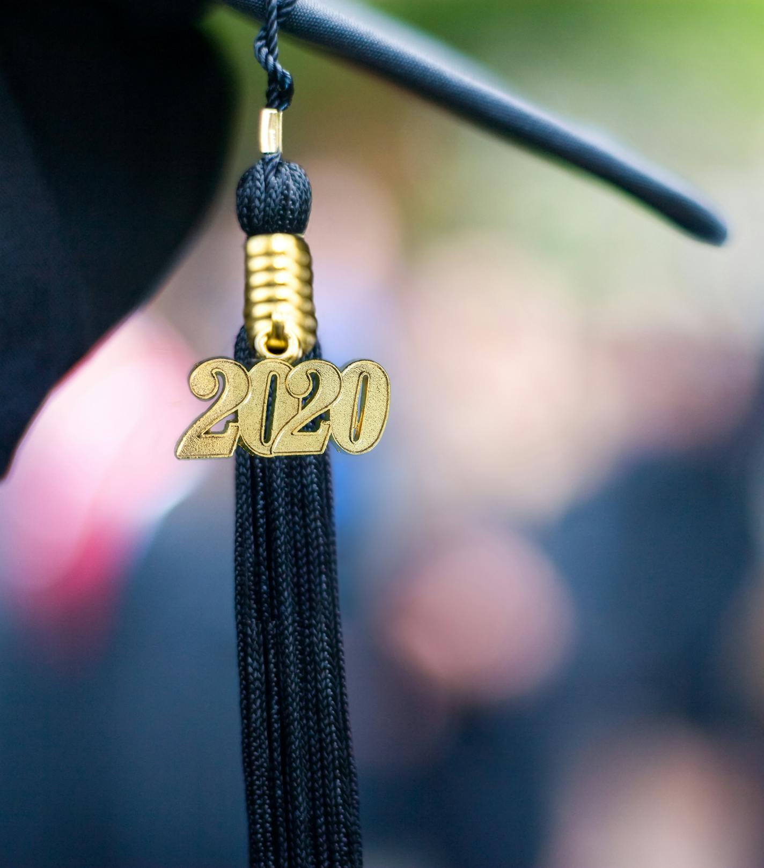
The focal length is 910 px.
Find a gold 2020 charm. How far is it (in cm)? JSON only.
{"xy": [274, 378], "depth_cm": 13.4}
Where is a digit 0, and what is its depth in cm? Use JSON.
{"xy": [259, 406], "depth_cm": 13.4}
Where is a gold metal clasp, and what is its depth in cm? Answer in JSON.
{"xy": [279, 297], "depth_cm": 13.7}
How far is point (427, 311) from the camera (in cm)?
20.5
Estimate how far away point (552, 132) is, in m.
0.163
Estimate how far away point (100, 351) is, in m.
0.191
